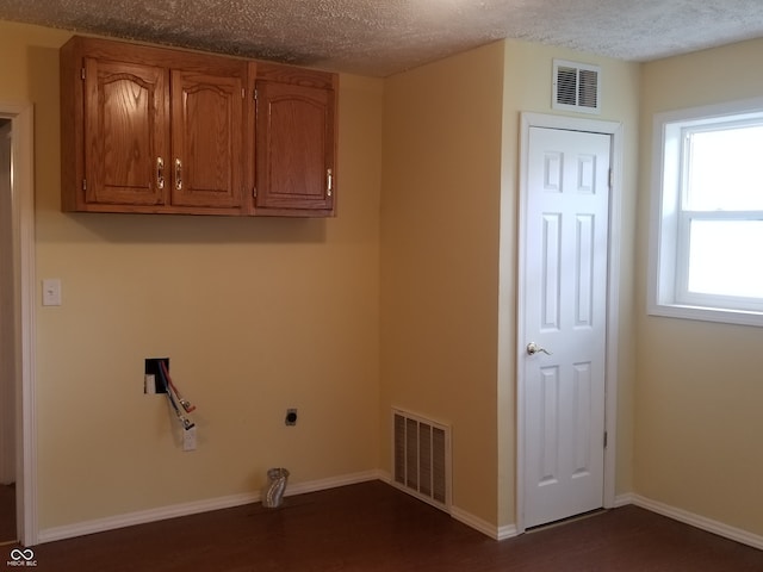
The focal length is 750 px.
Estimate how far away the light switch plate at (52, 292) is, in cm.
345.5
